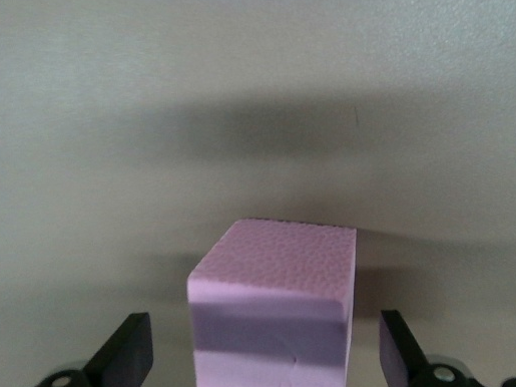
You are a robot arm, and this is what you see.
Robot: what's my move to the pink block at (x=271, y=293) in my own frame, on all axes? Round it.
right by 0 centimetres; up by 2 centimetres; back by 3 centimetres
